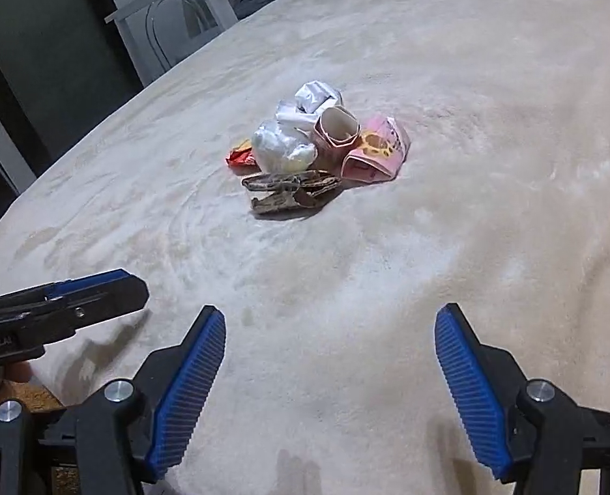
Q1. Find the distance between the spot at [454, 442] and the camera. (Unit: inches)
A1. 6.0 inches

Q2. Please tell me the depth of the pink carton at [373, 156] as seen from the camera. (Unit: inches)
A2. 11.1 inches

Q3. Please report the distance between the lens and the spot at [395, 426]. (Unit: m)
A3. 0.169 meters

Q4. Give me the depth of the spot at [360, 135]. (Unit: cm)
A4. 29.6 centimeters

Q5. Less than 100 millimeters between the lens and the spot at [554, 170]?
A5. No

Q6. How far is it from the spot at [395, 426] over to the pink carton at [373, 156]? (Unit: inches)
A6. 7.3 inches

